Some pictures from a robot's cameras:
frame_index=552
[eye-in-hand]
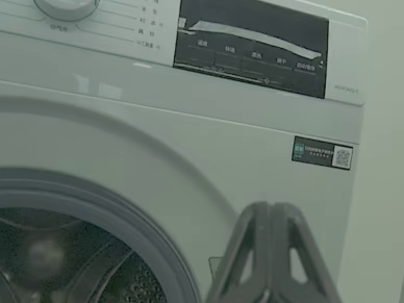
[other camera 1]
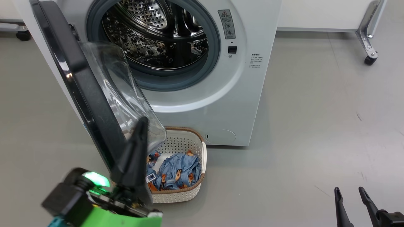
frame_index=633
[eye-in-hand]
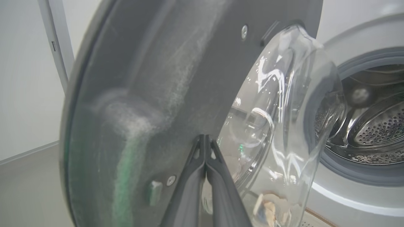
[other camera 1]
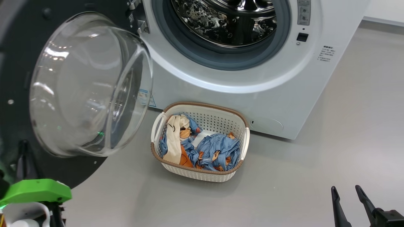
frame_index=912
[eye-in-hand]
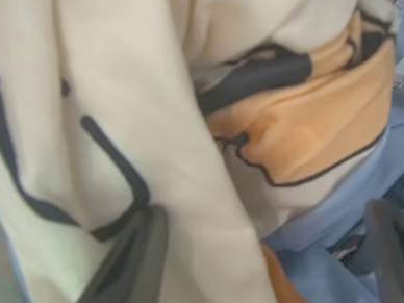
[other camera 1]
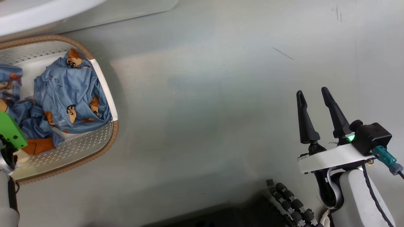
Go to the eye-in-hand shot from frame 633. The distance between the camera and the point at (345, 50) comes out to 32.8 cm.
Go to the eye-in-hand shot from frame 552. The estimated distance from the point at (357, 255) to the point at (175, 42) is 93.4 cm.
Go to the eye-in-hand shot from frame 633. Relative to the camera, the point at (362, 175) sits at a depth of 38.5 cm.
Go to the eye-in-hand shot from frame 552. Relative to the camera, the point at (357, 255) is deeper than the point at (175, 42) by 76.3 cm.
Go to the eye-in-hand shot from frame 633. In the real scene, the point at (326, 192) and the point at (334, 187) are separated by 2.8 cm, point to point.
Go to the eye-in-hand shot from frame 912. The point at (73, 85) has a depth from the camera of 8.1 cm.
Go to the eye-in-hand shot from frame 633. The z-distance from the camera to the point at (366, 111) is 56.8 cm.
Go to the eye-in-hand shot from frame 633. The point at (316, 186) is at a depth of 45.6 cm.
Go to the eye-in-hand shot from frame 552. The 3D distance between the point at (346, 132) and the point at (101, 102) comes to 23.3 cm.
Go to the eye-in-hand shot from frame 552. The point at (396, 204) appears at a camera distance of 125.2 cm.
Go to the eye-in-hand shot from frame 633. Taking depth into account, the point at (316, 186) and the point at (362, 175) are 11.7 cm apart.
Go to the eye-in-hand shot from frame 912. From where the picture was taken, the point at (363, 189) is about 11.8 cm away.
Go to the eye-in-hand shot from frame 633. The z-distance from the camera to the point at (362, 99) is 56.2 cm.
